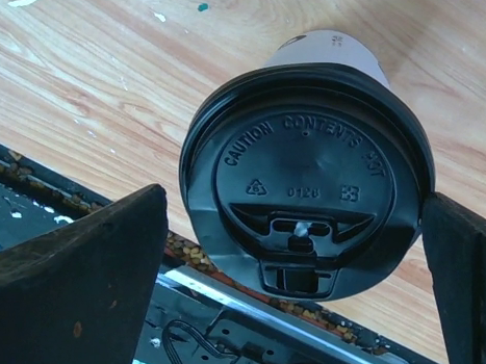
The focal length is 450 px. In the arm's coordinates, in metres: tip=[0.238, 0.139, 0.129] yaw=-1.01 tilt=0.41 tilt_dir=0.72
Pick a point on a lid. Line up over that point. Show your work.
Lid: at (307, 170)
Going straight down, the gripper lands at: (293, 195)
Error right in the picture ≈ 0.006 m
Error up in the picture ≈ 0.011 m
Picture right, in the arm's axes = (cos(yaw), sin(yaw)) = (cos(-1.01), sin(-1.01)) = (0.532, -0.847)
Picture up, in the arm's axes = (-sin(yaw), cos(yaw)) = (0.847, 0.532)
Move = error right * picture right + error up * picture up = 0.006 * (0.532, -0.847) + 0.011 * (0.847, 0.532) = (0.013, 0.001) m
Goal = tip + move = (0.238, 0.139) + (0.013, 0.001) = (0.251, 0.140) m
Length of the move = sqrt(0.013^2 + 0.001^2) = 0.013 m
Lined up to begin with (within 0.02 m)? 0.013 < 0.02, so yes
